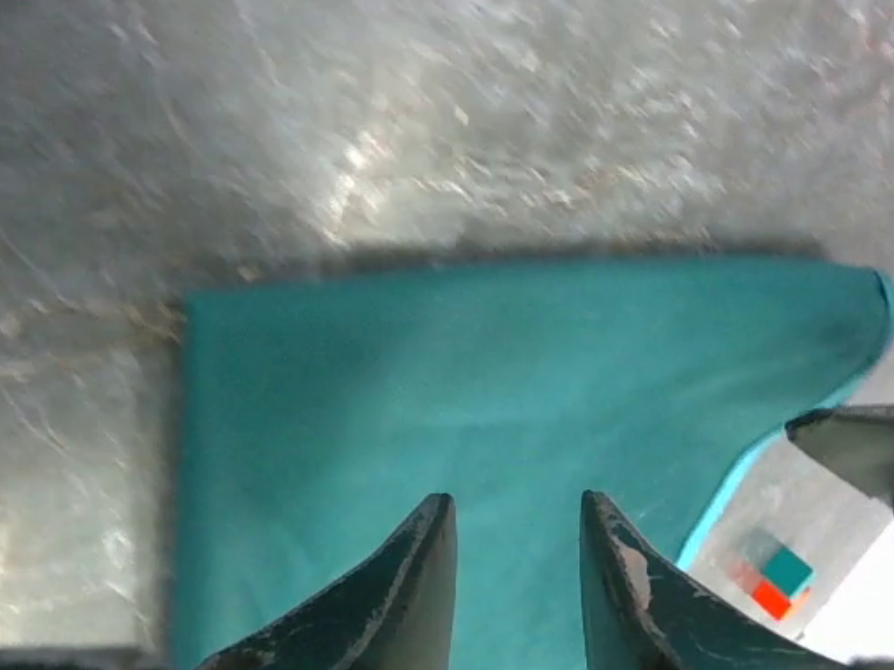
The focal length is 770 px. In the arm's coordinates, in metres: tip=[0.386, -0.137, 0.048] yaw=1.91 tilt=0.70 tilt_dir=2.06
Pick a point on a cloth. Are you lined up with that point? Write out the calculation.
Cloth: pixel (520, 382)
Going straight down, the gripper lands at: (420, 417)
Offset right in the image ≈ 0.027 m
Offset up in the image ≈ -0.005 m, after correcting for the viewing angle (in raw pixels, the point is above the landing spot)
Image right, in the arm's axes = (cos(yaw), sin(yaw)) = (cos(1.91), sin(1.91)) = (-0.333, 0.943)
Image up, in the arm's axes = (-sin(yaw), cos(yaw)) = (-0.943, -0.333)
Move = offset right * image right + offset up * image up = 0.027 * (-0.333, 0.943) + (-0.005) * (-0.943, -0.333) = (-0.004, 0.027) m
New position = tip + move = (0.386, -0.137) + (-0.004, 0.027) = (0.382, -0.110) m
Length of the move = sqrt((-0.004)^2 + 0.027^2) = 0.027 m
Lined up (within 0.02 m)? 0.027 >= 0.02, so no
